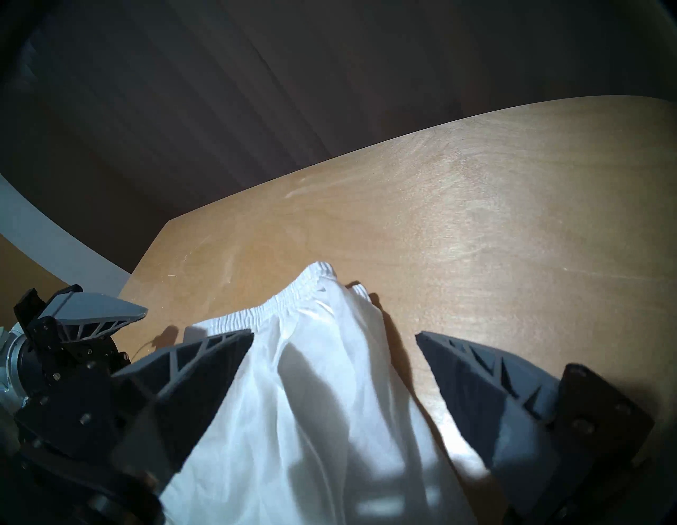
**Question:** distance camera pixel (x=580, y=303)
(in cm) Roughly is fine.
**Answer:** 9 cm.

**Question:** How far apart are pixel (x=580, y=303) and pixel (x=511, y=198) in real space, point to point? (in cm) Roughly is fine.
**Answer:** 7 cm.

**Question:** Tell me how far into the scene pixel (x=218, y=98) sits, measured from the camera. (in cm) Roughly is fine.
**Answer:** 88 cm.

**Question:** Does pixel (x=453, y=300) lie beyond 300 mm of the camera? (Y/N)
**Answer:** N.

